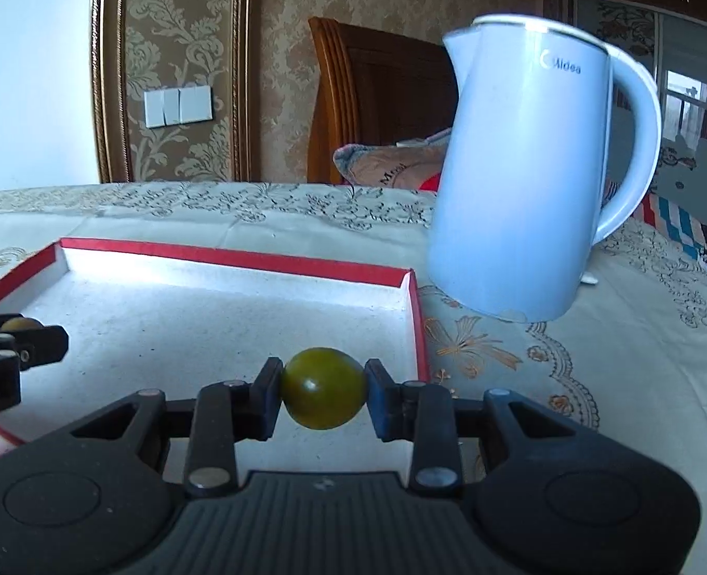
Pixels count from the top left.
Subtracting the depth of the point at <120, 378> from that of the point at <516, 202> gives 2.5 in.
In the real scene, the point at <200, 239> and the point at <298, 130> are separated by 34.9 in, point to point.
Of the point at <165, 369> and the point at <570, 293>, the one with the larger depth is the point at <570, 293>.
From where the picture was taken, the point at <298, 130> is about 45.0 in away.
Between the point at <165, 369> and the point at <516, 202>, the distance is 10.6 in.
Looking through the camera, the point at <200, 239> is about 14.9 in away.
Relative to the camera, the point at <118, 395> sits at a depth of 7.5 in.
